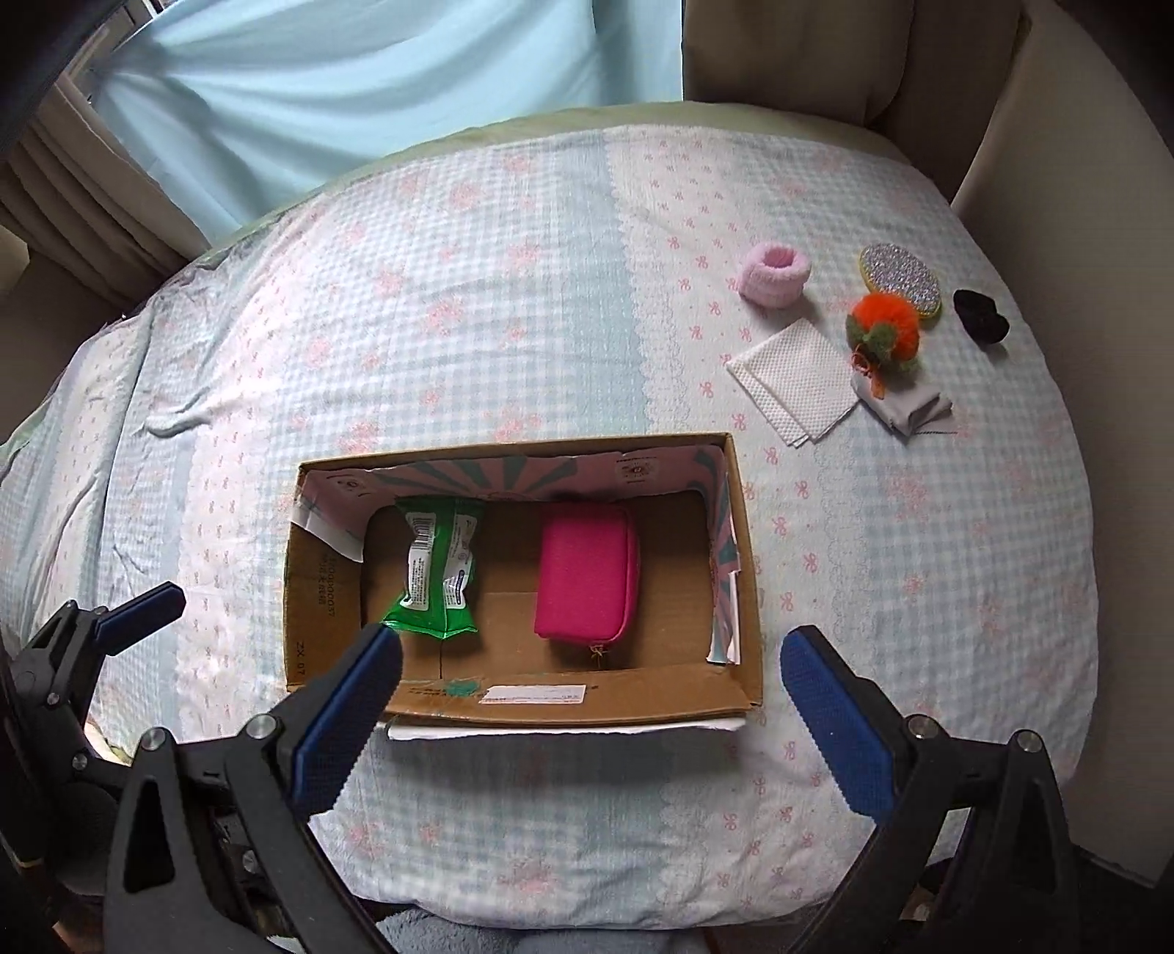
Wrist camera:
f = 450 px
Moving leftward in the image from the pale pink fluffy scrunchie located at [775, 274], is the gripper heading toward or away from the bright pink zip pouch located at [588, 573]?
[A] away from
[B] toward
Answer: [B]
Should I tell a person facing the camera to turn to their right from the bright pink zip pouch located at [588, 573] to find the pale pink fluffy scrunchie located at [775, 274]?
[A] no
[B] yes
Answer: [A]
If the crumpled grey cloth located at [907, 408] is the target, which direction of camera turn would correct the aim, right or left?
[A] left
[B] right
Answer: [B]
